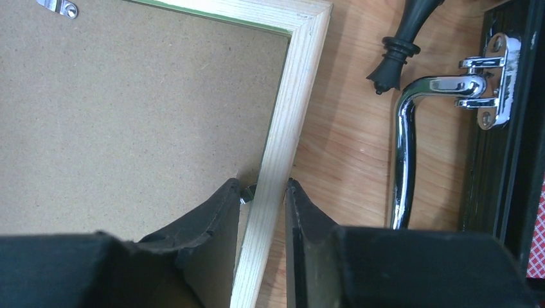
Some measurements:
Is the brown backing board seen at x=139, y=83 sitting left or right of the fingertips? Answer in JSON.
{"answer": "left"}
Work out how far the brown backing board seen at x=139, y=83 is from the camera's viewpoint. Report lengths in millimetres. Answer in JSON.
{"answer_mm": 149}
